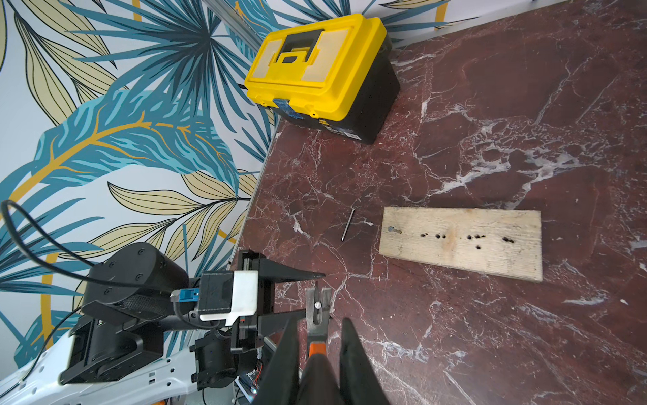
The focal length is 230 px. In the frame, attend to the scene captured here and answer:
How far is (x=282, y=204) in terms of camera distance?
2.093 ft

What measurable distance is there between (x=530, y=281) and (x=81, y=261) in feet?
2.798

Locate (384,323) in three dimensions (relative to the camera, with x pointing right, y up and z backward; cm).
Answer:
(11.4, -19.7, -38.8)

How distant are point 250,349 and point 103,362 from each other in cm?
15.5

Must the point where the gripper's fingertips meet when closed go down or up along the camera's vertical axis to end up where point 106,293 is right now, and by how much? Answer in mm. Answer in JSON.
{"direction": "down", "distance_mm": 29}

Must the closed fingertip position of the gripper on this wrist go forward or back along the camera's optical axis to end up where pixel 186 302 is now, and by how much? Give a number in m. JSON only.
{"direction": "forward", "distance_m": 0.150}

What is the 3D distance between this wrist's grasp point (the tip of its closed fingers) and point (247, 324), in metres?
0.176

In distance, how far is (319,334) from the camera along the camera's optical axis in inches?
3.24

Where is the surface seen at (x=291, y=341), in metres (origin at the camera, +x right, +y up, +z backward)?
(-0.008, -0.042, -0.072)

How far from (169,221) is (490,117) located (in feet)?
2.550

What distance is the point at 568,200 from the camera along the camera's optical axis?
0.294 m

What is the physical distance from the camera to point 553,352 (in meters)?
0.267

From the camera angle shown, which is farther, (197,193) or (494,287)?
(197,193)

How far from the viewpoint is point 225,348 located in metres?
0.443

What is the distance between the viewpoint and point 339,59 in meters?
0.377

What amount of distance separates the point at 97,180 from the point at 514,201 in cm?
81.4

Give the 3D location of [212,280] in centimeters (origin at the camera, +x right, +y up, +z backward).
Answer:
(-9.2, -6.7, -20.0)

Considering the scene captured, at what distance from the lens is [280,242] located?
1.971 ft

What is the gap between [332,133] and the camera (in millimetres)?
594

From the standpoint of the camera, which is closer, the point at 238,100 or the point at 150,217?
the point at 150,217

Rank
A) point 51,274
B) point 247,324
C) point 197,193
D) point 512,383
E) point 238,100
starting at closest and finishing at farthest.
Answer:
point 247,324 → point 512,383 → point 51,274 → point 197,193 → point 238,100

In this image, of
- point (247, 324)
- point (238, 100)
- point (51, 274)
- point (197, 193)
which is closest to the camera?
point (247, 324)

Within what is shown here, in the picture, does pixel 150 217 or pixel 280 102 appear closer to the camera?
pixel 280 102

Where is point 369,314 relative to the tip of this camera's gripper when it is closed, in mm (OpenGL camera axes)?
(92, -142, -313)

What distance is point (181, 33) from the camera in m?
0.597

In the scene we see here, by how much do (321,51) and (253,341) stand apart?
442 mm

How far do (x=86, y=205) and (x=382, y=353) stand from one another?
0.685 meters
